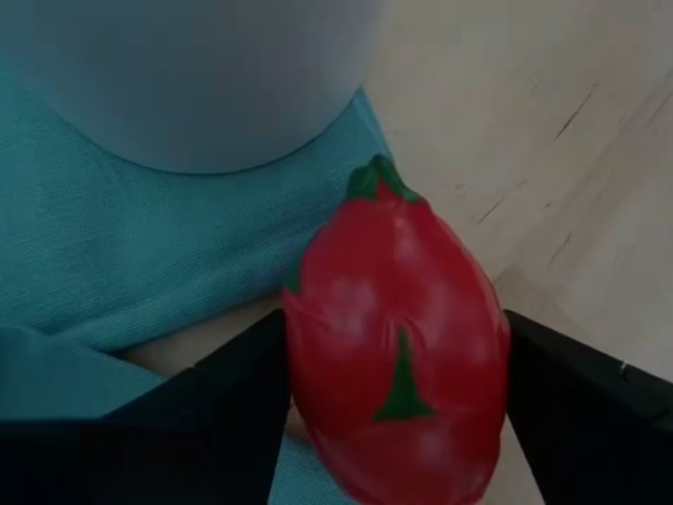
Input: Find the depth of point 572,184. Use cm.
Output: 13.0 cm
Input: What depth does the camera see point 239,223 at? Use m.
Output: 0.112 m
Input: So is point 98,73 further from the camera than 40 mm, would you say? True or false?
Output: true
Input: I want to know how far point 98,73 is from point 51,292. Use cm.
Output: 5.8 cm
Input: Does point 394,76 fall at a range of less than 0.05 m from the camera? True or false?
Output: false
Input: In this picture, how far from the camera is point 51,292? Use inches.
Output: 4.2 in
